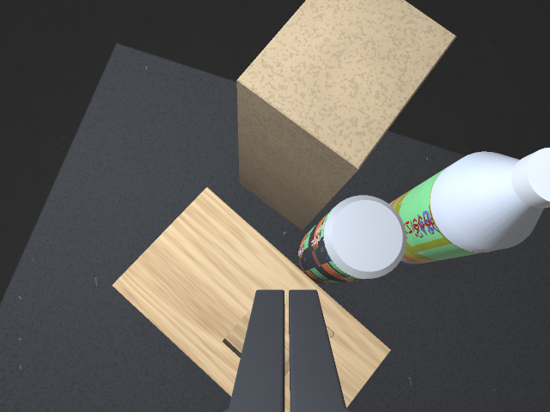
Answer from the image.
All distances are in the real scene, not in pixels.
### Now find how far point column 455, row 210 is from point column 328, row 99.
0.12 m

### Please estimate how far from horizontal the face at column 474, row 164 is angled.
63 degrees

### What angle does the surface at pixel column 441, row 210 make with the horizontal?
89 degrees

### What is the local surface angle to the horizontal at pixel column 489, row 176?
63 degrees

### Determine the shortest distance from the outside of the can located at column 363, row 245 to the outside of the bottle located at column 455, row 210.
0.03 m

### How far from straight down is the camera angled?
13 degrees

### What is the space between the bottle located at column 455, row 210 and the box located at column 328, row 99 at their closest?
0.05 m

